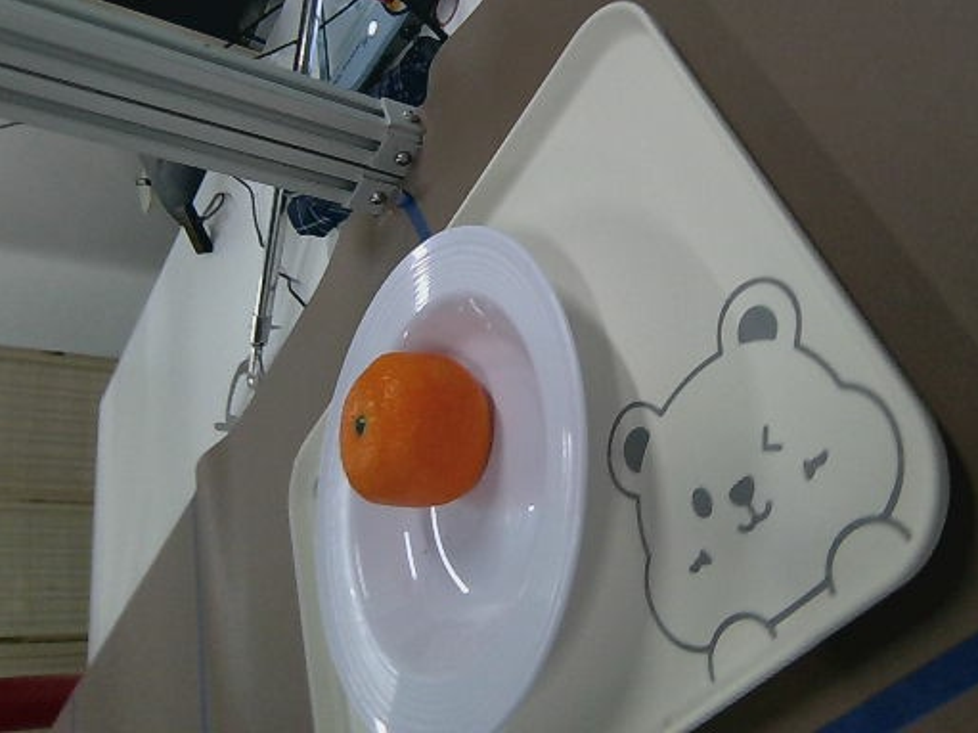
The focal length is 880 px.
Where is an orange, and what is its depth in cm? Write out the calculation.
Location: (418, 412)
Edge pixels: (415, 353), (415, 506)
Size in pixels = 506 − 353 = 153 px
True size ≈ 6.1 cm
Depth = focal length × true size / size in pixels = 880 × 6.1 / 153 = 35.1 cm
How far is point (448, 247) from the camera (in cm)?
39.5
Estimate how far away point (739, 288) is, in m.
0.29
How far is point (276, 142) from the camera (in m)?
0.47
